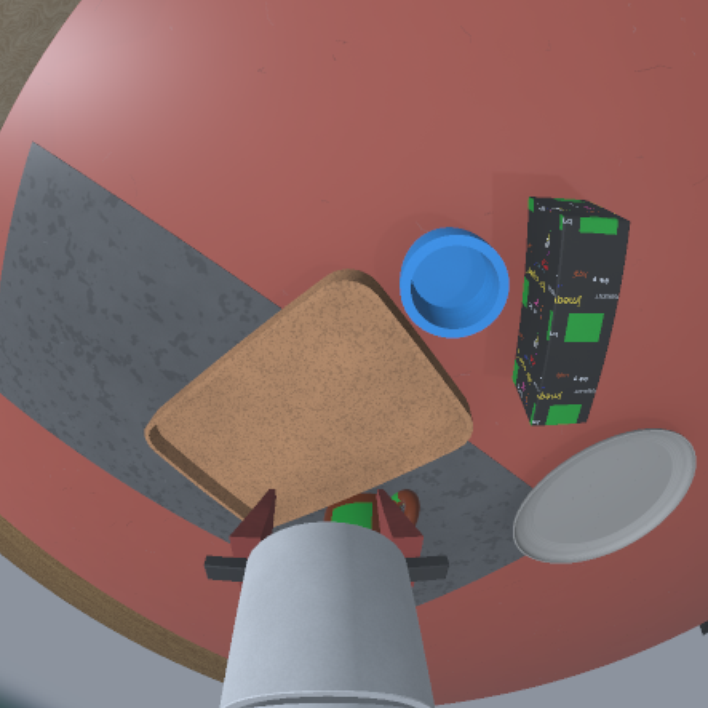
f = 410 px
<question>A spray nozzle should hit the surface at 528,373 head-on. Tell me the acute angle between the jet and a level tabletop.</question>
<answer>0 deg.</answer>
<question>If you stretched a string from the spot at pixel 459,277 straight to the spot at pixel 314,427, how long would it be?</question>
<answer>0.131 m.</answer>
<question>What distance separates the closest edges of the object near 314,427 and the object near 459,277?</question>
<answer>0.007 m.</answer>
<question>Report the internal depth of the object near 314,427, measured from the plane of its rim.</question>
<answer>0.013 m.</answer>
